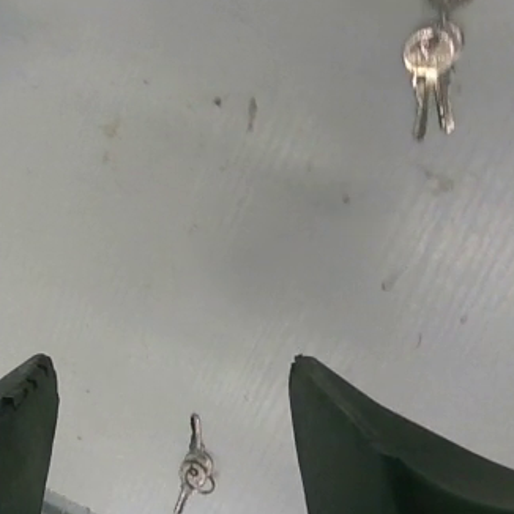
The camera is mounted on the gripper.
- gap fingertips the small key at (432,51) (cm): 18.8
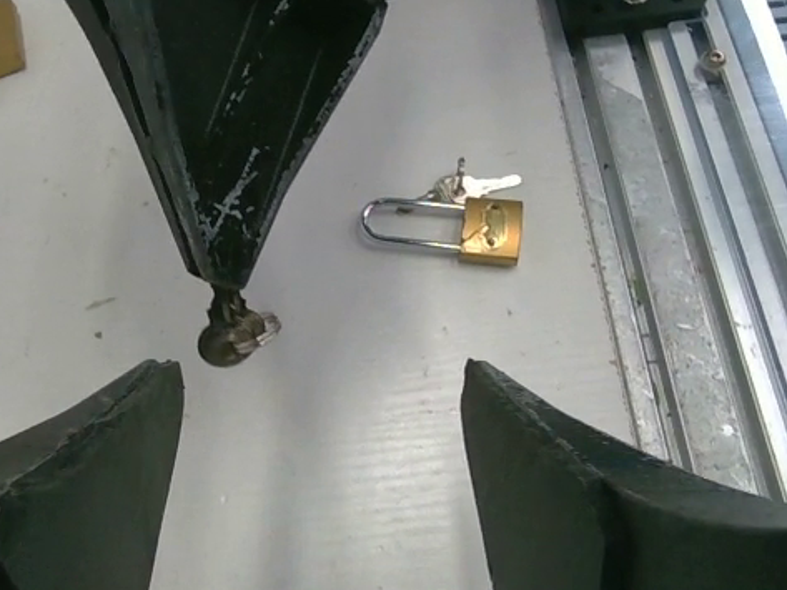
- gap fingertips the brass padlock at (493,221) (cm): 17.1
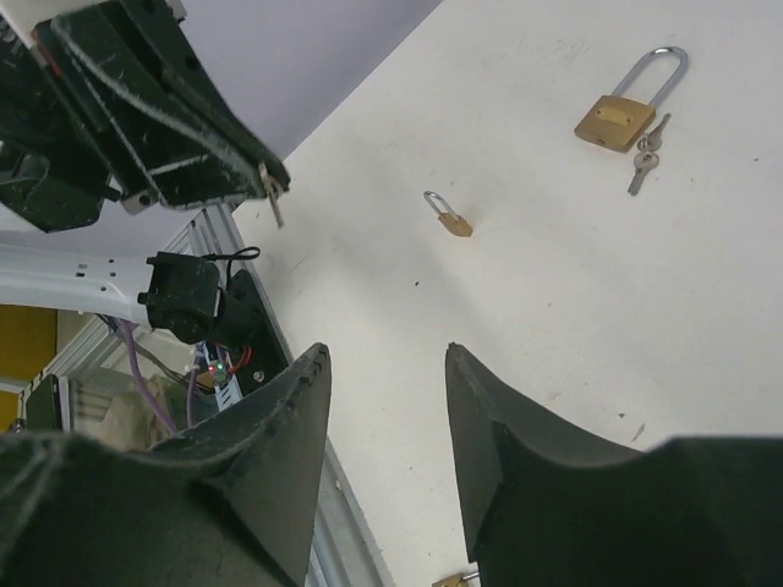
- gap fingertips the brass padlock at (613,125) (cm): 40.2
